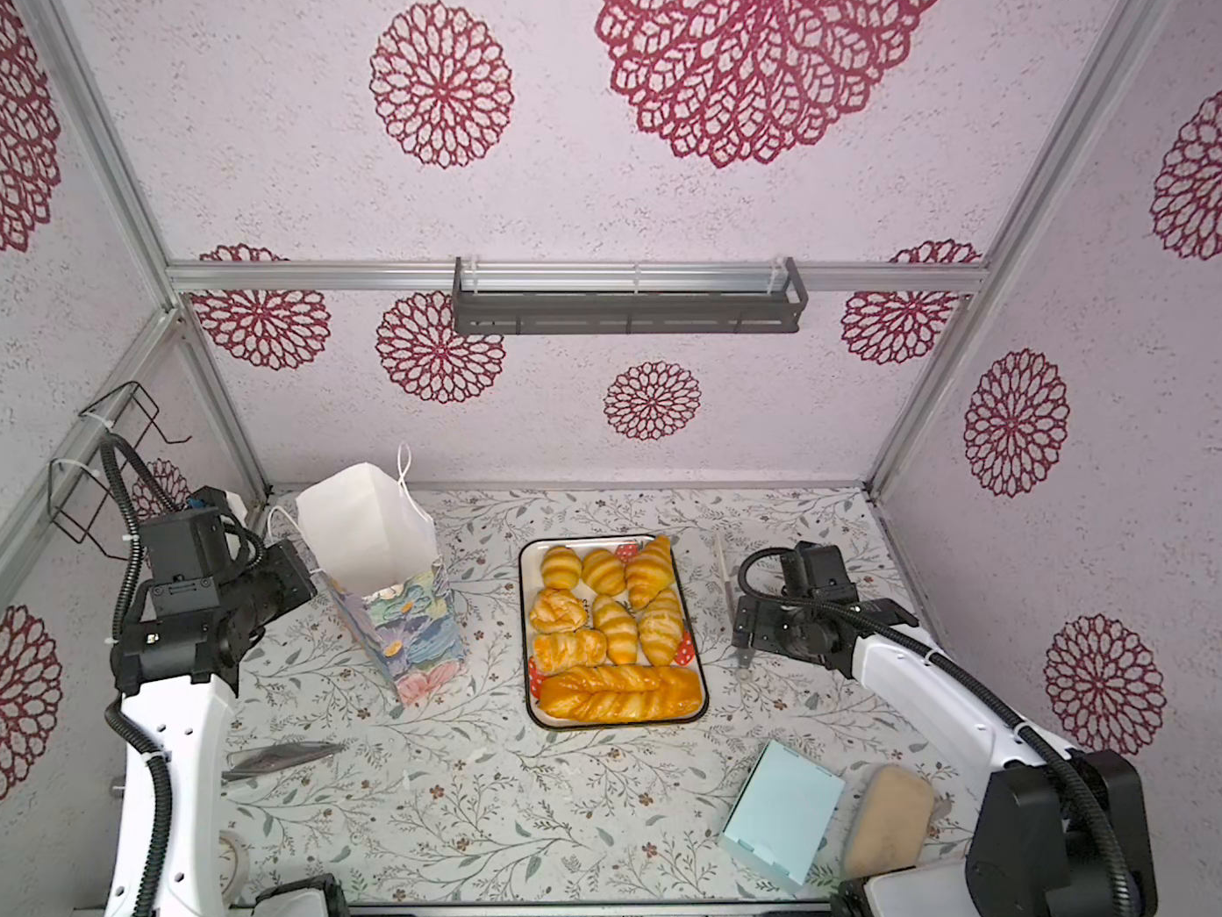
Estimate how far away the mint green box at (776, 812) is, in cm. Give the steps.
Actual span ~ 16.1 cm
Opposite edges: (750, 867), (802, 756)
Apparent span = sqrt((802 - 750)**2 + (867 - 756)**2) = 123 px
Focal length ~ 650 px
Depth = focal length * actual span / apparent span = 650 * 16.1 / 123 = 85.1 cm
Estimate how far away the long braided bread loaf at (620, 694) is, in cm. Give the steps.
Actual span ~ 23.4 cm
Opposite edges: (538, 694), (702, 694)
Apparent span = 702 - 538 = 164 px
Depth = focal length * actual span / apparent span = 650 * 23.4 / 164 = 92.7 cm
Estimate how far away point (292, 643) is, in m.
1.028
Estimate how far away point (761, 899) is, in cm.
79.9
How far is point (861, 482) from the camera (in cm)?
128.2
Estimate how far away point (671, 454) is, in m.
1.243
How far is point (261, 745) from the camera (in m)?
0.924
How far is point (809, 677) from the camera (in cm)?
98.7
